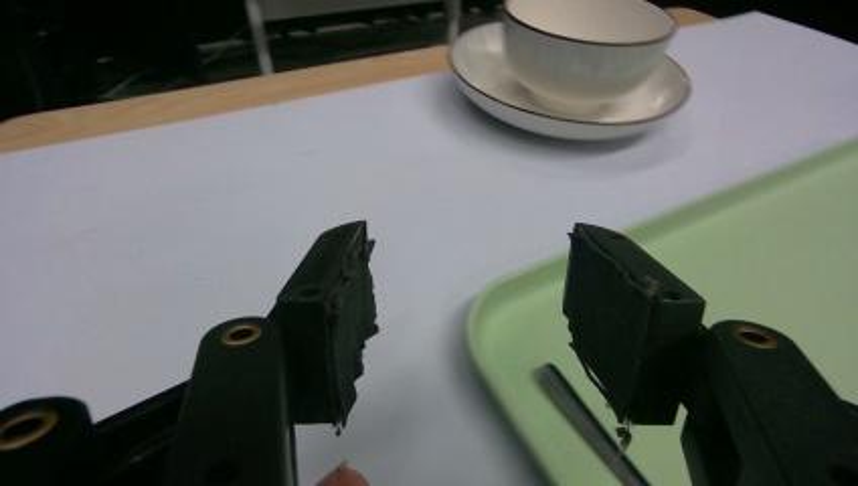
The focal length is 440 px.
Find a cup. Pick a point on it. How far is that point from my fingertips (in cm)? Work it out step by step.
Where the fingertips would meet: pixel (466, 272), depth ≈ 11.4 cm
Cup: pixel (585, 45), depth ≈ 26.2 cm
Ahead = object depth - fingertip depth = 26.2 - 11.4 = 14.8 cm
Right of the fingertips ≈ 8.4 cm
Down from the fingertips ≈ -12.6 cm
Distance = √(ahead² + right² + down²) = √(14.8² + 8.4² + (-12.6)²) = 21.2 cm
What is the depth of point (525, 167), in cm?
29.4
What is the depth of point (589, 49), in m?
0.26
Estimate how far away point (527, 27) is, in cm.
27.7
